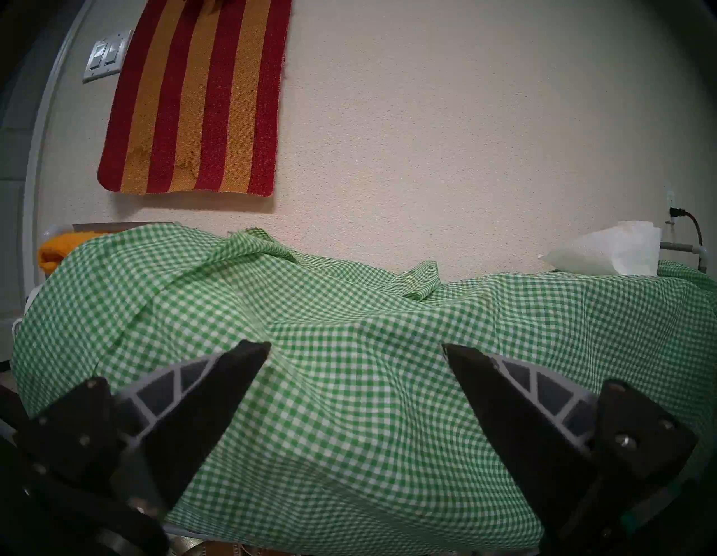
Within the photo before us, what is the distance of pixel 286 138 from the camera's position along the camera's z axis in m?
0.482

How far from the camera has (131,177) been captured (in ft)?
1.437

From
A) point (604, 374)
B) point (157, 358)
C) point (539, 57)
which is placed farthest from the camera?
point (539, 57)

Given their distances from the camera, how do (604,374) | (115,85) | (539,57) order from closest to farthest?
(604,374)
(115,85)
(539,57)

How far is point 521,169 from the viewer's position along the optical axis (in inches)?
21.37

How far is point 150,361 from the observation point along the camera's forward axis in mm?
142

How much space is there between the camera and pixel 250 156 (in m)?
0.473

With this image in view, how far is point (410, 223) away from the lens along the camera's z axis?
20.79 inches

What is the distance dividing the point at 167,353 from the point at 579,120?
2.848 feet

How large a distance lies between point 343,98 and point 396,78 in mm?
115

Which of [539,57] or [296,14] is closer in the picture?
[296,14]

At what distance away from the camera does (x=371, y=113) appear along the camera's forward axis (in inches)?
19.43

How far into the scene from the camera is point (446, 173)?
1.723 feet

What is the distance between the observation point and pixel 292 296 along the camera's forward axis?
0.226 m

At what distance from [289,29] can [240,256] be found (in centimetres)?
52.3

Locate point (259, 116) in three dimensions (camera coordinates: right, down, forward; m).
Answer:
(-0.177, -0.291, 0.466)

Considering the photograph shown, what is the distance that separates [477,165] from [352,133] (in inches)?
10.25

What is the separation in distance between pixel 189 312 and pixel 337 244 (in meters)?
0.386

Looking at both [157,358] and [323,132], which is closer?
[157,358]

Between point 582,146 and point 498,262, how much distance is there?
0.368 metres

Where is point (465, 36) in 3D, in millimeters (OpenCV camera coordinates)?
(232, -511, 491)

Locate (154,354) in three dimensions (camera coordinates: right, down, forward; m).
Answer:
(-0.117, 0.045, 0.143)

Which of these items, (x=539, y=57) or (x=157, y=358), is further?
(x=539, y=57)
